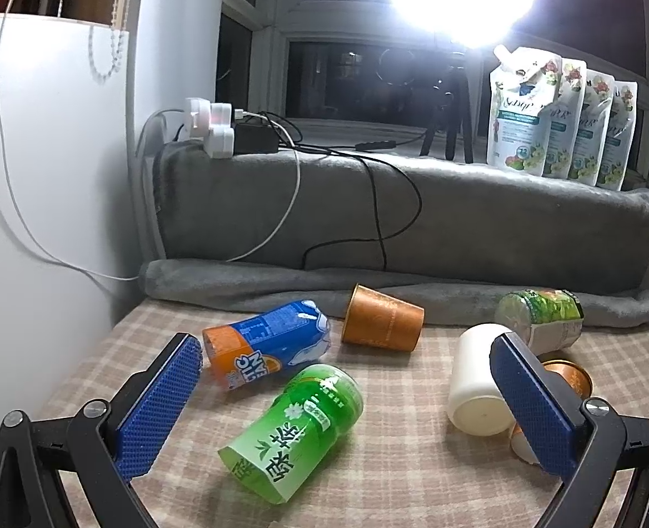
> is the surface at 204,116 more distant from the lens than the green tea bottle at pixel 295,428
Yes.
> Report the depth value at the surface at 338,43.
Approx. 99.0 centimeters.
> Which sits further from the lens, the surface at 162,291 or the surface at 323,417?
The surface at 162,291.
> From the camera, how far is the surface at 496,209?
Approx. 40.0 centimeters.
